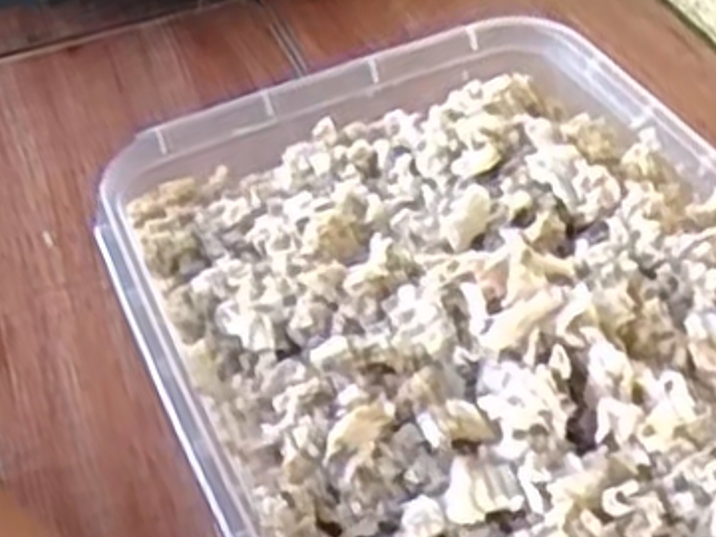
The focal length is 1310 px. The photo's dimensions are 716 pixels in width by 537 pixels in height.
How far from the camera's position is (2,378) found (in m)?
0.426

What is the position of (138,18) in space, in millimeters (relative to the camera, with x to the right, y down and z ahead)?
(-94, -107, 552)

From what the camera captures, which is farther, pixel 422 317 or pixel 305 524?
pixel 422 317

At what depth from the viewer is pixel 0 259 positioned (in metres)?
0.461

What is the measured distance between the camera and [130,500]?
0.386 meters

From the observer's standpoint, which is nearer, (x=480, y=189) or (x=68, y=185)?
(x=480, y=189)

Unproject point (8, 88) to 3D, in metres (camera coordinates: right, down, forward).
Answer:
(-0.141, -0.073, 0.522)

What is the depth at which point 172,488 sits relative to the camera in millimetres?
386

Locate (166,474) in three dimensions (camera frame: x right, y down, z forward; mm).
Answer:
(-57, 61, 390)

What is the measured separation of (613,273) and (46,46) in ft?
1.046

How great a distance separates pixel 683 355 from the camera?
0.309m

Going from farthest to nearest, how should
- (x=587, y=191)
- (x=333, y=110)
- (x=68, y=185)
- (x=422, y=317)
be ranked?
(x=68, y=185) > (x=333, y=110) > (x=587, y=191) > (x=422, y=317)

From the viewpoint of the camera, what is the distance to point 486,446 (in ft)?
0.956

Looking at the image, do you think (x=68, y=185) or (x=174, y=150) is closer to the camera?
(x=174, y=150)

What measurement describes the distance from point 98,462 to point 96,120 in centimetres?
17.5

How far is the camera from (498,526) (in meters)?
0.280

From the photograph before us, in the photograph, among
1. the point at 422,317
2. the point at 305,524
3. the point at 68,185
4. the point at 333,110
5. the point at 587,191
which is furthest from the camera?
the point at 68,185

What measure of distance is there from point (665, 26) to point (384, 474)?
1.022 feet

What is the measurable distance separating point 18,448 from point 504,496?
0.585ft

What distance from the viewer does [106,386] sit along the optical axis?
41.8 centimetres

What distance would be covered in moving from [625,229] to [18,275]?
224 millimetres

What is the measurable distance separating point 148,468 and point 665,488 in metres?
0.168

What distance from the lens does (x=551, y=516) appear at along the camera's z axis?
0.278 meters
